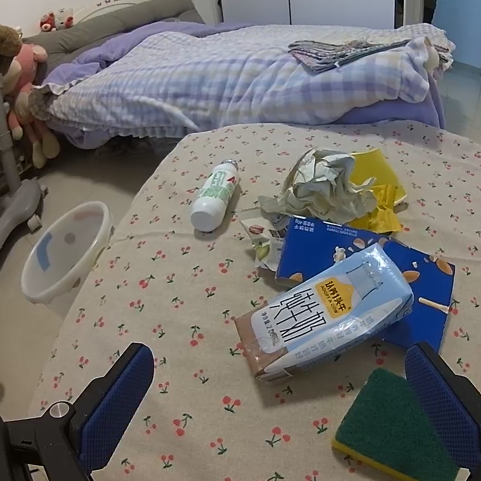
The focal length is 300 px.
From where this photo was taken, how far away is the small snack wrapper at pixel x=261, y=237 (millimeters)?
279 mm
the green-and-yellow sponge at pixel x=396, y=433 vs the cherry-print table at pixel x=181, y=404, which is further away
the cherry-print table
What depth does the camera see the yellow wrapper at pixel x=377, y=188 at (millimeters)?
293 mm
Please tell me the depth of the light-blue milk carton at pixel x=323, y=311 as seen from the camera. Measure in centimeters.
19.8 cm
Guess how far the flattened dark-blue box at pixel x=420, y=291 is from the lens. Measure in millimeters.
229 mm
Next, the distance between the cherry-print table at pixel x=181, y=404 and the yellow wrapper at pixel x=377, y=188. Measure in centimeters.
26.9 cm
